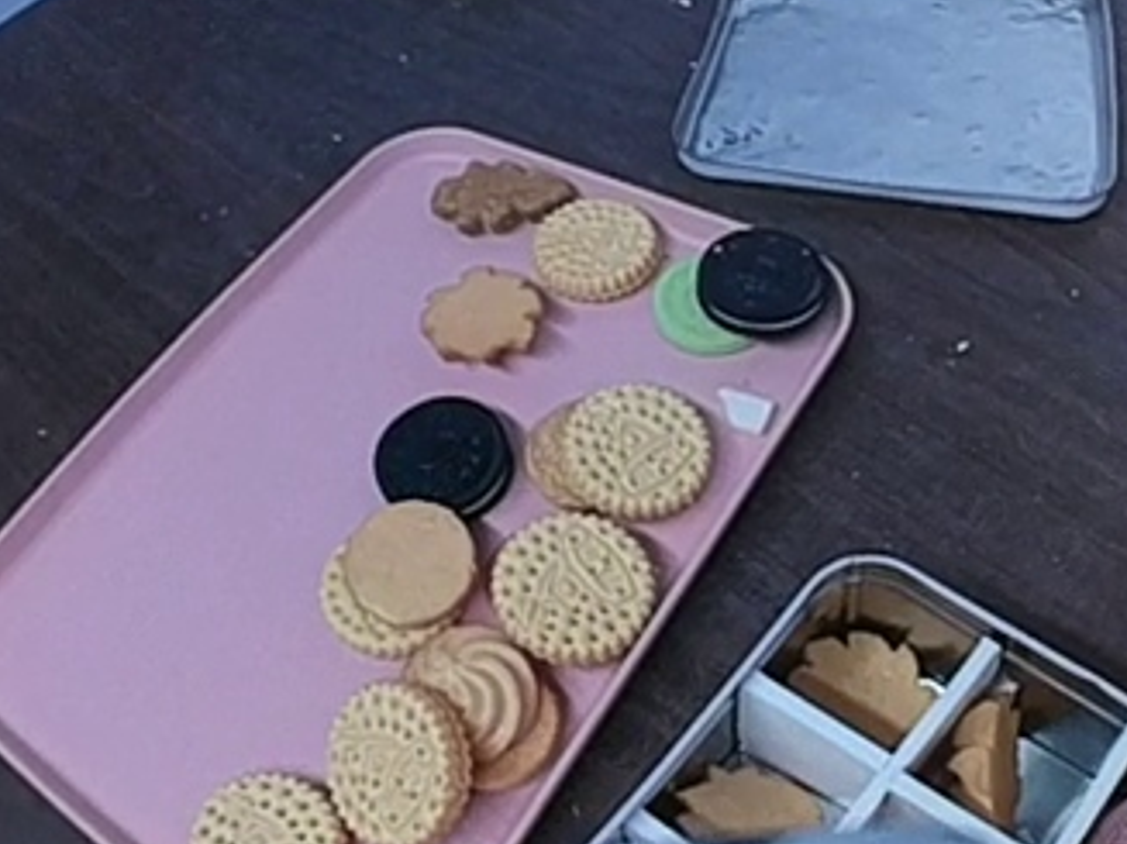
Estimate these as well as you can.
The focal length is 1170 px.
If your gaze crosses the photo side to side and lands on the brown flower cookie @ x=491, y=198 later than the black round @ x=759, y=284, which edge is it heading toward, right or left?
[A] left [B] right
[A]

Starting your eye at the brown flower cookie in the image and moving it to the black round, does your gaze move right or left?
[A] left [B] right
[B]

